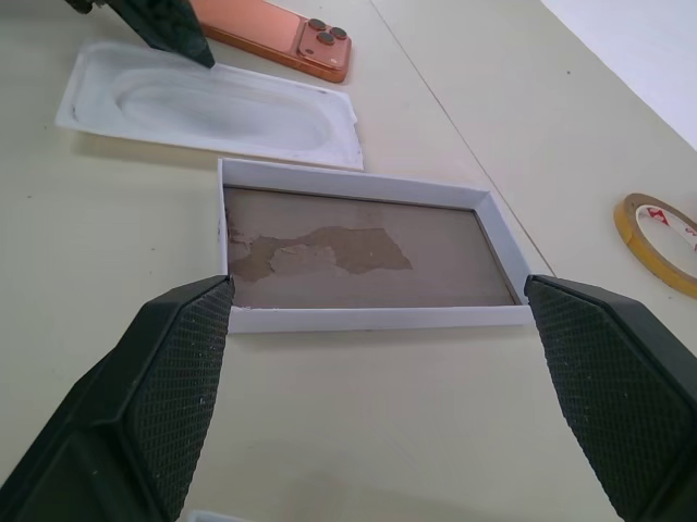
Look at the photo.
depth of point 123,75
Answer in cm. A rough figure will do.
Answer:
That's 27cm.
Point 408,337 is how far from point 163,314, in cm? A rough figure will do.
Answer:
17cm or so.
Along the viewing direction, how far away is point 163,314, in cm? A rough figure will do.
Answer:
It's roughly 7cm from the lens.
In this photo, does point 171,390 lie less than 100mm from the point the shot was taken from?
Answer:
yes
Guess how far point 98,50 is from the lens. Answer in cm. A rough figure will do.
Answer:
Somewhere near 27cm.
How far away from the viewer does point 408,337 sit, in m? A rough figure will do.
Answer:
Maybe 0.23m.
